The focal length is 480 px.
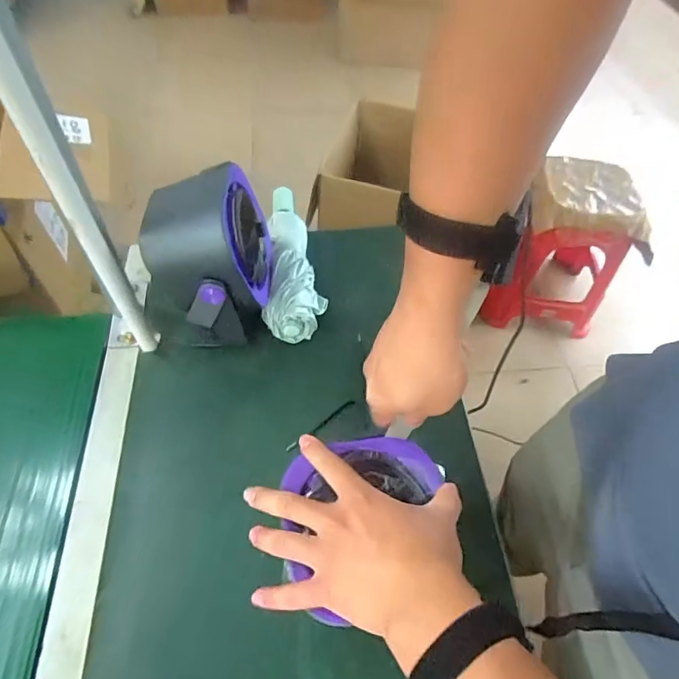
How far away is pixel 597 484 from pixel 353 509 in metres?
0.251

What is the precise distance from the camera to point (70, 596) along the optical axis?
45.5cm

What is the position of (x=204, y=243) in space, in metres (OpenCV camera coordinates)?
(-0.149, -0.106, 0.525)

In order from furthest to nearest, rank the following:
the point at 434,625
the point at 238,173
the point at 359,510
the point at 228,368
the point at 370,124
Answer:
1. the point at 370,124
2. the point at 228,368
3. the point at 238,173
4. the point at 359,510
5. the point at 434,625

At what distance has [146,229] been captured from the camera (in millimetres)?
506

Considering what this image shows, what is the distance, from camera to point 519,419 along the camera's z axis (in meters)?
1.575

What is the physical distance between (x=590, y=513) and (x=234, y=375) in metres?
0.420

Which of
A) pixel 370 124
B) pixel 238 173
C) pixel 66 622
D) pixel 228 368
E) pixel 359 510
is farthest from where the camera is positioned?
pixel 370 124

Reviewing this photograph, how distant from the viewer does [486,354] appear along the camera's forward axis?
156.4cm

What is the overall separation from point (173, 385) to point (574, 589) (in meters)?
0.517

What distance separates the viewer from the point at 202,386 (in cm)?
59.5

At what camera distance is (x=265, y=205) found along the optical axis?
2852 mm

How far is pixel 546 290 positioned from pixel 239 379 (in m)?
1.758

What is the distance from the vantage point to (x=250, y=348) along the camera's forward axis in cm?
60.8

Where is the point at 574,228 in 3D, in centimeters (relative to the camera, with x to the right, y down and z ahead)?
(68.9, -32.5, 139.7)

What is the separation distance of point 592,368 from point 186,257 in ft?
5.109

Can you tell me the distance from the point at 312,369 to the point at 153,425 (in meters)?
0.205

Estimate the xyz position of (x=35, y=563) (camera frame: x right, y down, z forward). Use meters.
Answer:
(-0.378, 0.278, 0.591)

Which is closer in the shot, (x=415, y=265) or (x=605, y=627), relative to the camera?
(x=415, y=265)

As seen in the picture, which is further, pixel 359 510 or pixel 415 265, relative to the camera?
pixel 359 510

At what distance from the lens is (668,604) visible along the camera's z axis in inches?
14.00

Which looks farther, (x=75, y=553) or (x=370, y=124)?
(x=370, y=124)

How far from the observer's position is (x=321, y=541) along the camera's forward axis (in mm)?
352
